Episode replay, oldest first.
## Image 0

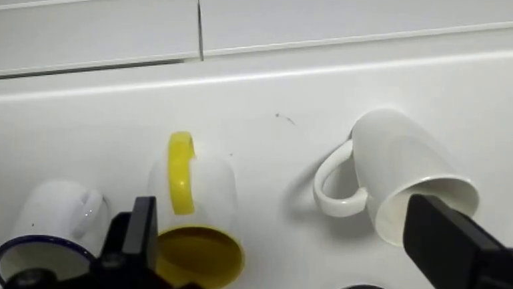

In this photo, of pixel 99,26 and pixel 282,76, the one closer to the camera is pixel 282,76.
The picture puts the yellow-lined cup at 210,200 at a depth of 35.1 centimetres.
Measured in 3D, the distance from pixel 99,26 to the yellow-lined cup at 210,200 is 24.4 centimetres.
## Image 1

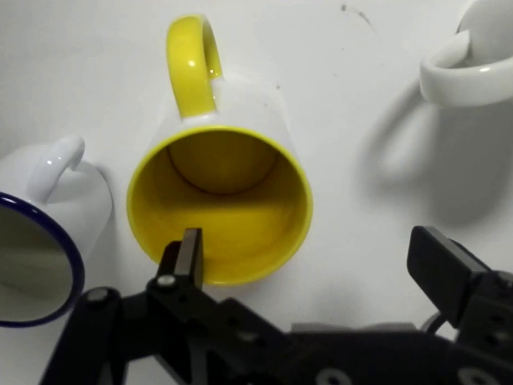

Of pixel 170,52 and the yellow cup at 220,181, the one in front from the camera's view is pixel 170,52.
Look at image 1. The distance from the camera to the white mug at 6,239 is 24.6 centimetres.
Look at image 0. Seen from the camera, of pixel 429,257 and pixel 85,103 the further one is pixel 85,103.
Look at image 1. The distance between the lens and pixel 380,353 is 8.4 centimetres.
